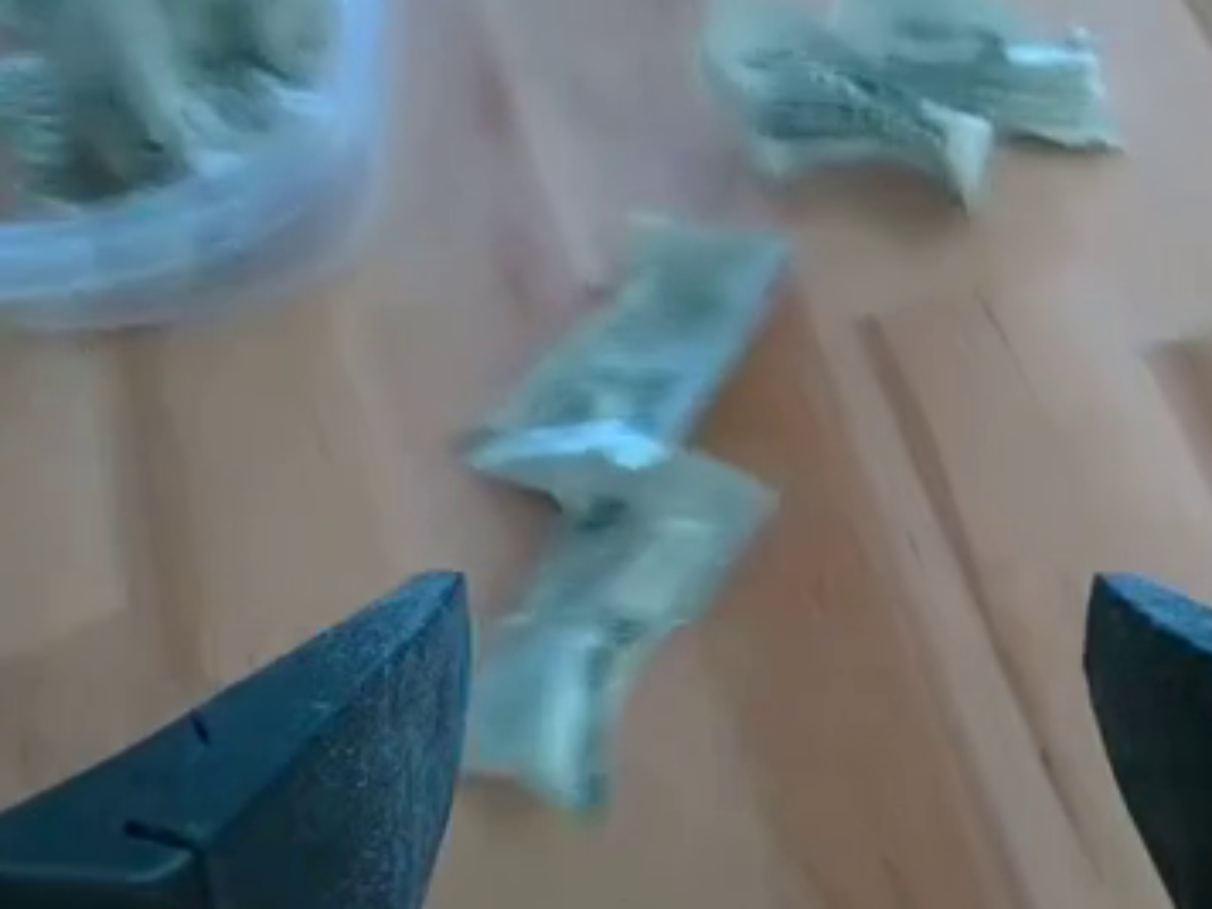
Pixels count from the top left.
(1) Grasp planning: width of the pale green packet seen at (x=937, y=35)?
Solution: It's about 2.1 cm across.
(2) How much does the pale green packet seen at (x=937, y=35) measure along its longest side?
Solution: 5.6 cm end to end.
